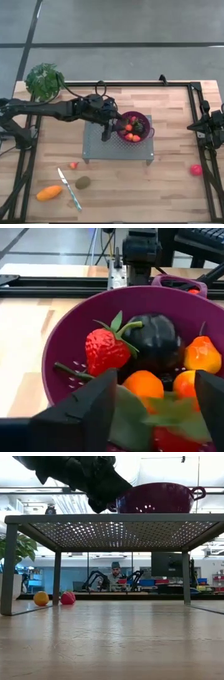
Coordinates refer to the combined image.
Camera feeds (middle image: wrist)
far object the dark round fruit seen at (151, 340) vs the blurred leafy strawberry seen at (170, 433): the dark round fruit
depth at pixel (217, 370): 163 millimeters
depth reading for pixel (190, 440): 112 millimeters
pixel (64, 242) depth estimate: 3034 millimeters
